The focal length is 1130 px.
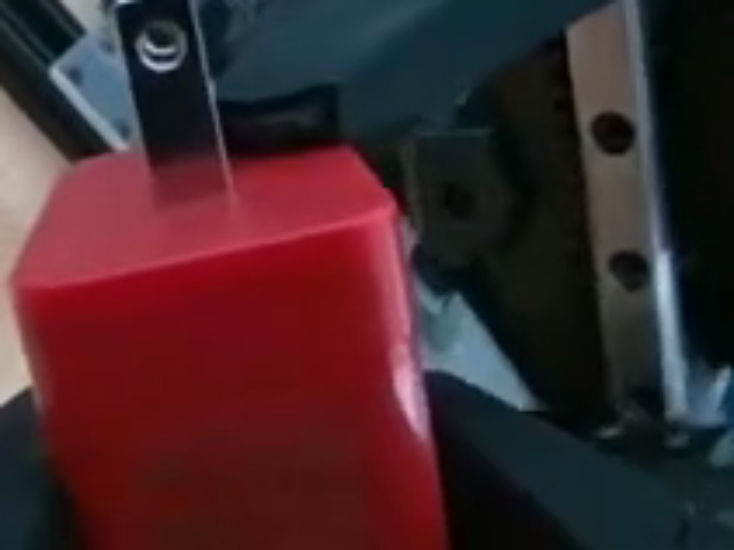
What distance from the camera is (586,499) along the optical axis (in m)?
0.082

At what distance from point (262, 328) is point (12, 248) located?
0.351 meters

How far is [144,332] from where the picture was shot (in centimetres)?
7.6

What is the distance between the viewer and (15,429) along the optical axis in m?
0.088

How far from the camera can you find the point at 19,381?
1.193 ft

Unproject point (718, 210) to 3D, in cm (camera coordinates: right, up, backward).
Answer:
(4.8, 0.9, -17.0)

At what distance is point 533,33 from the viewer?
118 millimetres

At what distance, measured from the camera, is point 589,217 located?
0.563 feet

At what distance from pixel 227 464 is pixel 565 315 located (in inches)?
4.28

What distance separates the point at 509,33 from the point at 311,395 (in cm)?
5.1

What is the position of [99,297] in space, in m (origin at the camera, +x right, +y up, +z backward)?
(-0.018, -0.002, -0.075)

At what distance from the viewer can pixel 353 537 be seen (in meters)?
0.083

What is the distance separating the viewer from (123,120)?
0.492 meters

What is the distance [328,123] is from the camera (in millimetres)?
98

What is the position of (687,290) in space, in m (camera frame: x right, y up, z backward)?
(0.045, -0.002, -0.176)

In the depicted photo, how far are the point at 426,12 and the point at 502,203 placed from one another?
7.4cm

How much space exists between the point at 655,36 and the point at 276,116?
83 mm
